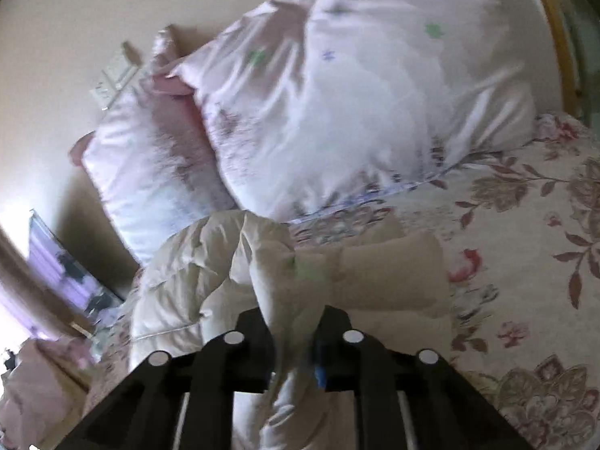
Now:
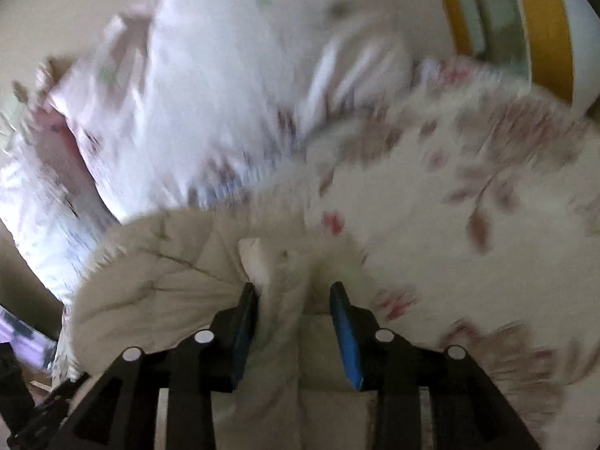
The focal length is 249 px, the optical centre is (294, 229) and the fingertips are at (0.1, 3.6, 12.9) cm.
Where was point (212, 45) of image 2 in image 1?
[385, 60]
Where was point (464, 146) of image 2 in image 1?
[573, 211]
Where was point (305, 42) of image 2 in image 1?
[466, 82]
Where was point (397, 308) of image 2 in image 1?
[514, 340]
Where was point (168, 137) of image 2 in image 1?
[324, 137]
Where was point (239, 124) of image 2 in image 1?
[400, 143]
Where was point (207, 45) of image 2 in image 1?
[379, 58]
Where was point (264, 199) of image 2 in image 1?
[403, 221]
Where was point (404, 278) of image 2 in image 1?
[522, 316]
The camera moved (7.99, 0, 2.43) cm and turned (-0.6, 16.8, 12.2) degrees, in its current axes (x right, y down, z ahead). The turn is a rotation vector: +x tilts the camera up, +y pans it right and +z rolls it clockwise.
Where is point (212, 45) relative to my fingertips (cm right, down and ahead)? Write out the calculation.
In image 1: (385, 60)
Lens distortion: too large to triangulate
Depth ≈ 19.5 cm
Right of the camera ≈ -8.4 cm
Down from the camera ≈ -19.0 cm
From the fingertips = (right, down, depth) - fingertips = (-8.4, -19.0, 19.5) - (0.1, 3.6, 12.9) = (-8.5, -22.6, 6.6) cm
Between the fingers? no
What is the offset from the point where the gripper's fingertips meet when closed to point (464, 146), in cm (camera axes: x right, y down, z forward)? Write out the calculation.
In image 1: (573, 211)
Lens distortion: too large to triangulate
Depth ≈ 19.0 cm
Right of the camera ≈ 16.6 cm
Down from the camera ≈ -8.1 cm
From the fingertips = (right, down, depth) - fingertips = (16.6, -8.1, 19.0) - (0.1, 3.6, 12.9) = (16.5, -11.7, 6.1) cm
Between the fingers? no
